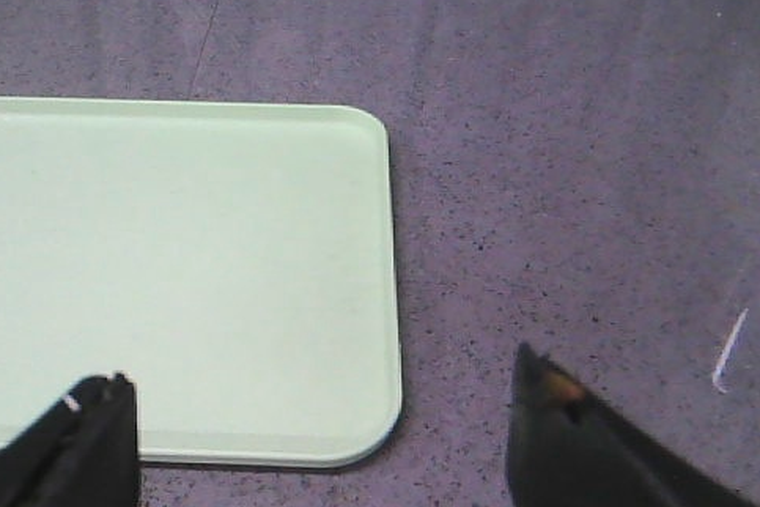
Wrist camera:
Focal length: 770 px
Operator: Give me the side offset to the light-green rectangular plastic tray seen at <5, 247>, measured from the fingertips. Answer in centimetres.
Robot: Estimate: 16.5 cm to the left.
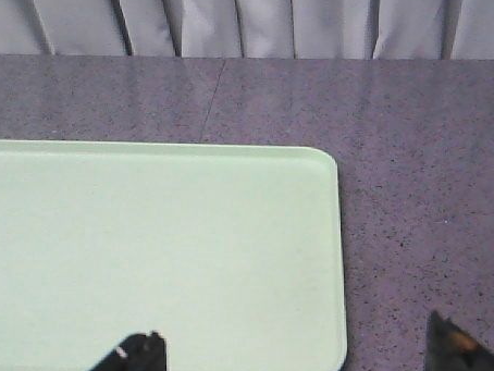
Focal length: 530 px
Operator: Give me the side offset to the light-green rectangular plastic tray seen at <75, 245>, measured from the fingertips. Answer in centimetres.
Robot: Estimate: 16.6 cm to the left.
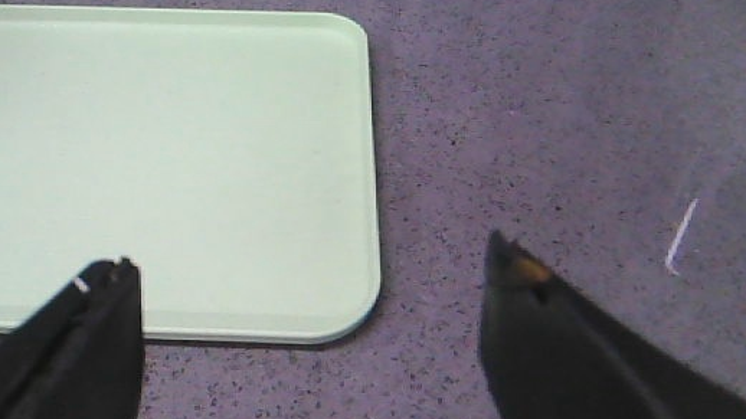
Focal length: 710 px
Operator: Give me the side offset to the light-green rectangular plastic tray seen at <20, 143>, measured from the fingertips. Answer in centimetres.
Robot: Estimate: 16.5 cm to the left.
